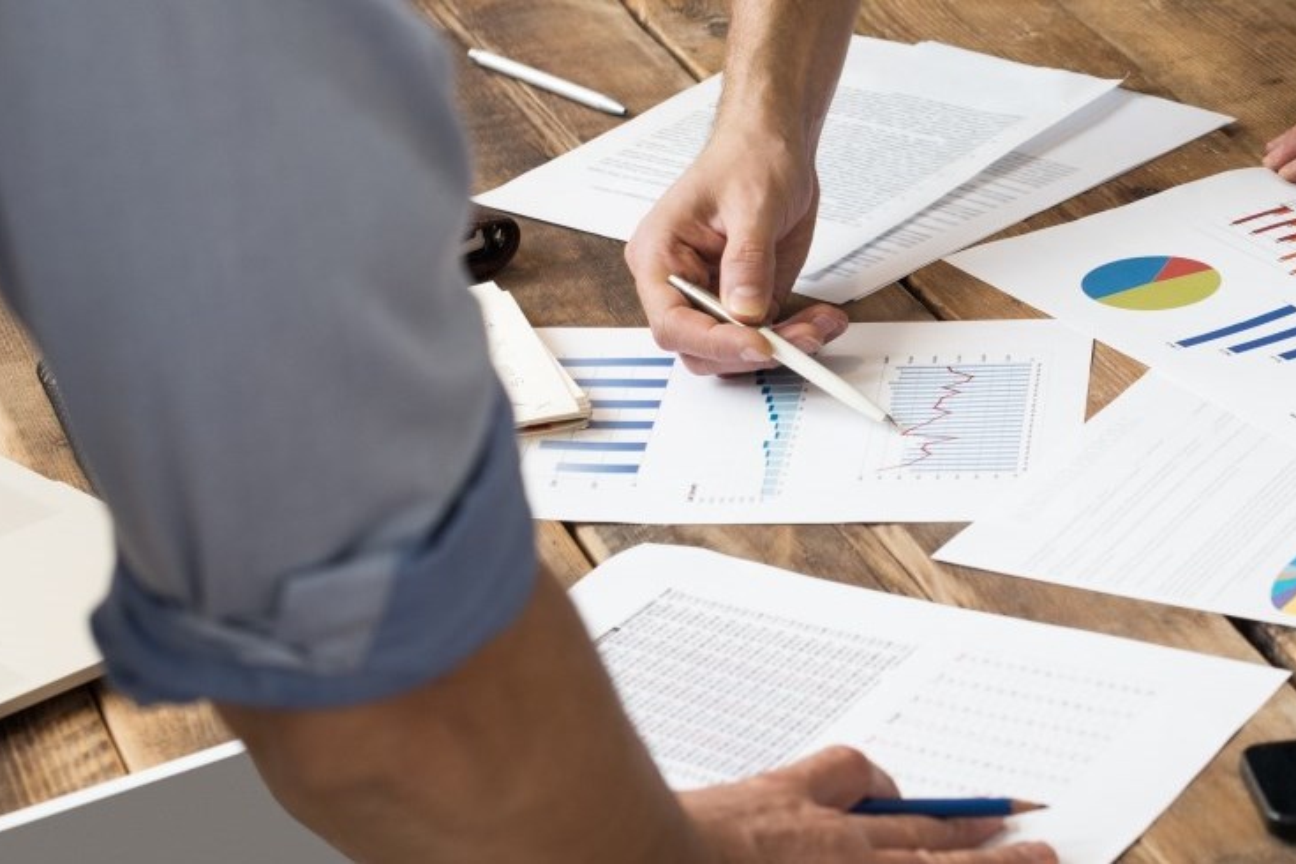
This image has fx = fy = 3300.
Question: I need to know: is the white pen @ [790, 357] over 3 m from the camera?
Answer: no

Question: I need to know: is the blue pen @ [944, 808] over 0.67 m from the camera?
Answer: yes

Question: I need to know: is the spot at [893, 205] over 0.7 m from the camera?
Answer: yes

